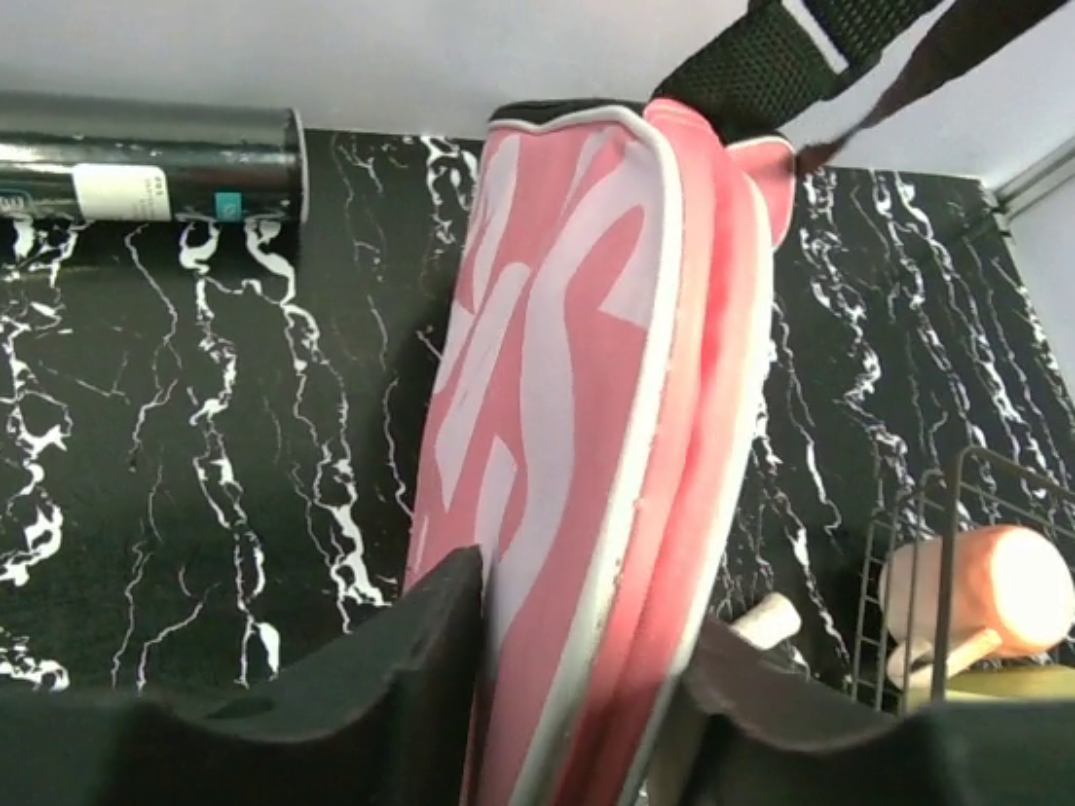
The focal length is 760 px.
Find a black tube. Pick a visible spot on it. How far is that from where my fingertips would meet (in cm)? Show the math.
Where the fingertips would meet: at (553, 569), depth: about 14.9 cm
Black tube: at (18, 152), depth: about 38.2 cm
Forward = object depth - fingertip depth = 38.2 - 14.9 = 23.3 cm
Right of the fingertips: about -27.5 cm
Down from the fingertips: about -18.1 cm
Straight-line distance = sqrt(forward^2 + right^2 + down^2) = sqrt(23.3^2 + (-27.5)^2 + (-18.1)^2) = 40.3 cm
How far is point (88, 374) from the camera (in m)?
0.415
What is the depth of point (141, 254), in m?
0.446
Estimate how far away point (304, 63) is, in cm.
46.0
